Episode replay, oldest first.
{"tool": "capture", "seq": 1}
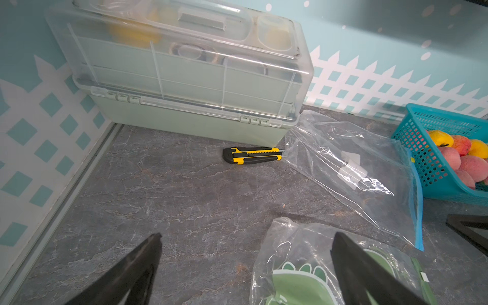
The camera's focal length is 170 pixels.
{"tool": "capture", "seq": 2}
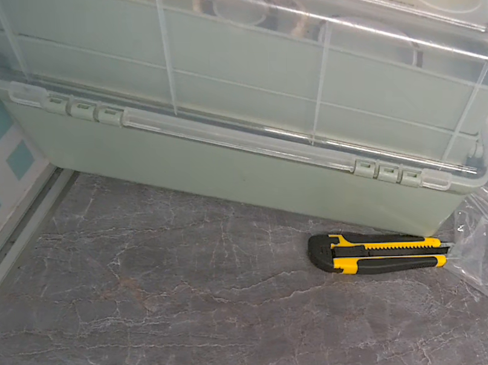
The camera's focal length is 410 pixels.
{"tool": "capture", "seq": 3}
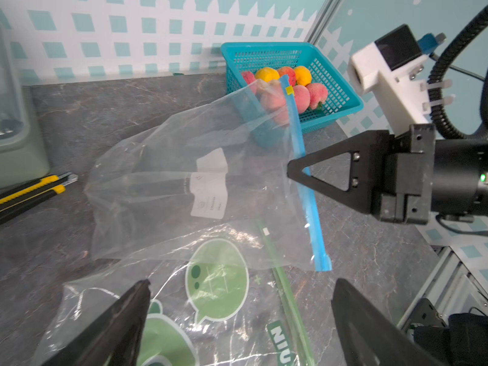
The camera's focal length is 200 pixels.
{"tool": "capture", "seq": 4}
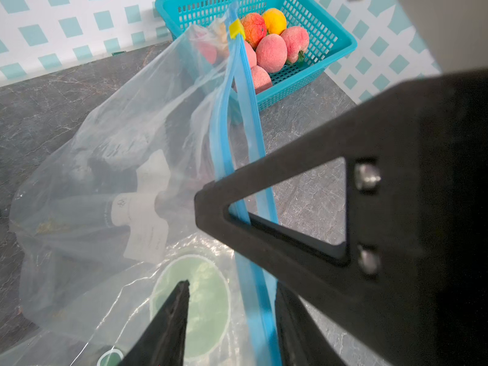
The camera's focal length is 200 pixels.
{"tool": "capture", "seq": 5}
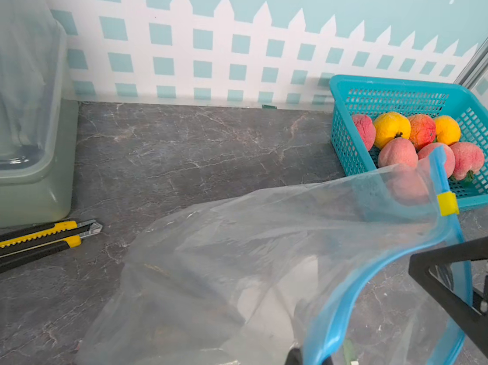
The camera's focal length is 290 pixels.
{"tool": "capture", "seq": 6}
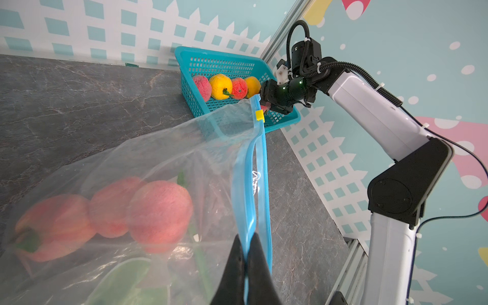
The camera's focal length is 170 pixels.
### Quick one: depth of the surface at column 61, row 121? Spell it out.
Thirty centimetres.

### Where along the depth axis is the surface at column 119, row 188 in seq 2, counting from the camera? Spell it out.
Forty-five centimetres.

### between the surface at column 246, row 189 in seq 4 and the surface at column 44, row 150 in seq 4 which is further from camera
The surface at column 44, row 150 in seq 4.

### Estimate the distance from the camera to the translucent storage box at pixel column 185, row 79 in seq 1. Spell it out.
Twenty-nine centimetres.

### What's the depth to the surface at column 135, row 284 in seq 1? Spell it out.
Eight centimetres.

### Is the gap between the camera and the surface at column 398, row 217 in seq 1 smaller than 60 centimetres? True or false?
True.

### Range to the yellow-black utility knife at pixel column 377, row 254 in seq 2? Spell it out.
Thirty-eight centimetres.

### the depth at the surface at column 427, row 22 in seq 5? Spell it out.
Fifty-three centimetres.

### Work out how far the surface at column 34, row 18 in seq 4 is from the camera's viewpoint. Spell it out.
Thirty-one centimetres.

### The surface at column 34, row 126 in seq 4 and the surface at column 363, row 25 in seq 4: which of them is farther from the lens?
The surface at column 363, row 25 in seq 4.

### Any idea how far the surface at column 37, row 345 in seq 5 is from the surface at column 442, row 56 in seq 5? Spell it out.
Eighty-one centimetres.

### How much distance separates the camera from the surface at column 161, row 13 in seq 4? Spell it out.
Thirty-three centimetres.

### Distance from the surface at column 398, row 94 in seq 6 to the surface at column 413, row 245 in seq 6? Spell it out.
Thirty-seven centimetres.

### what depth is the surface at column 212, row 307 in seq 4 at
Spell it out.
Twenty-eight centimetres.

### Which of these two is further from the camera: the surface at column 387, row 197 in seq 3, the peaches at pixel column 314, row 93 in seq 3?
The peaches at pixel column 314, row 93 in seq 3.

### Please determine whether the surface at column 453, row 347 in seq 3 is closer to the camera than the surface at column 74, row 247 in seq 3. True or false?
False.

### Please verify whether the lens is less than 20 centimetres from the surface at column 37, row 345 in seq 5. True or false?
False.

